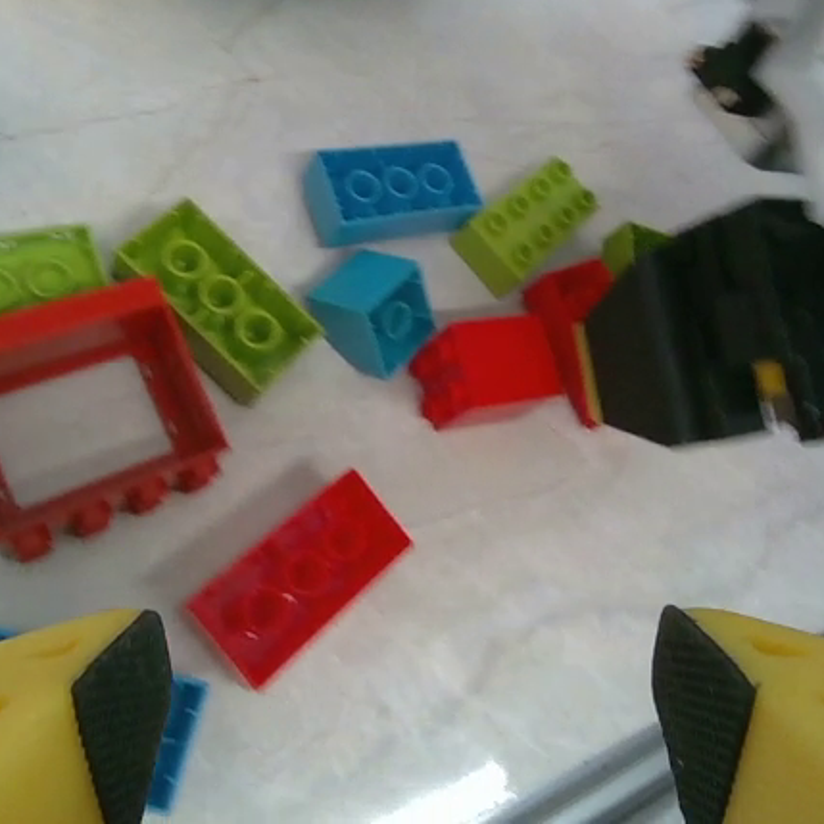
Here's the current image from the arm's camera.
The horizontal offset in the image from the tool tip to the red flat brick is 32 millimeters to the left.
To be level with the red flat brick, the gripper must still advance 104 millimeters.
